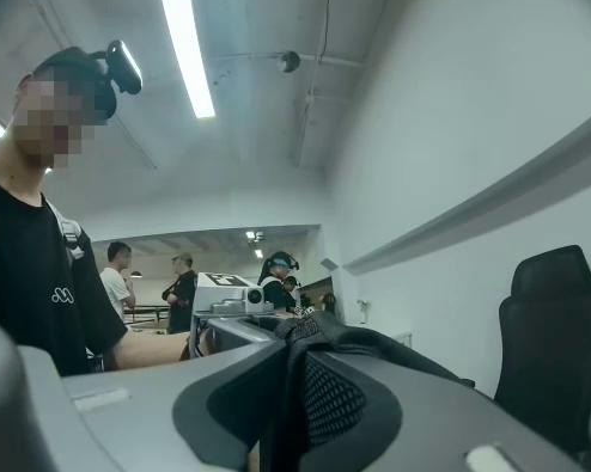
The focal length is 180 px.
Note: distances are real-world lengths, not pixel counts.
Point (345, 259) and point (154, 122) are 3.1 m apart.
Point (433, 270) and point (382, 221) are 0.6 m apart.
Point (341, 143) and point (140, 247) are 6.5 m apart.
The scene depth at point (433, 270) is 1.0 m.
